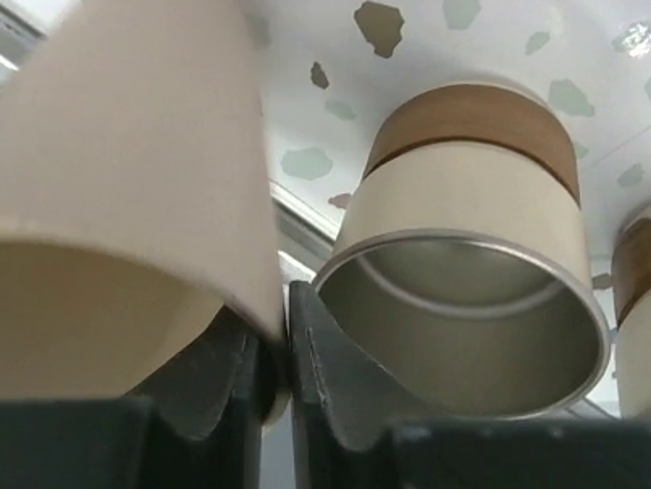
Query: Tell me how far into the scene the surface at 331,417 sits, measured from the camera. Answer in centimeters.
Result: 7.3 cm
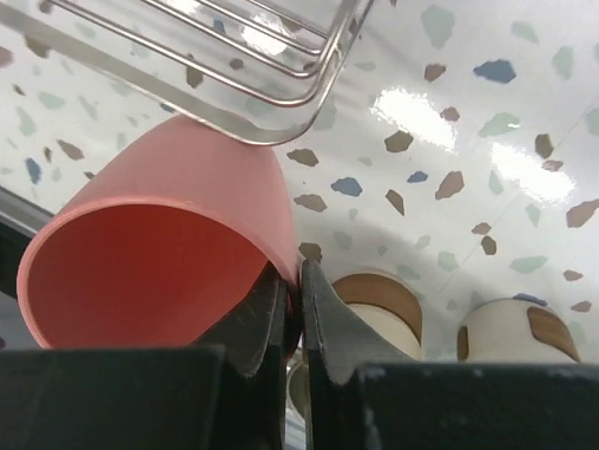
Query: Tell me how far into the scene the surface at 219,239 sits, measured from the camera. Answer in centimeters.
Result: 19.0 cm
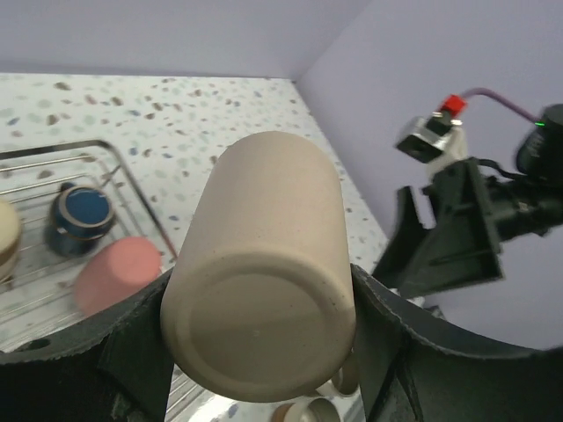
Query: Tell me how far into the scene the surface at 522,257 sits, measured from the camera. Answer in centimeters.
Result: 75.5 cm
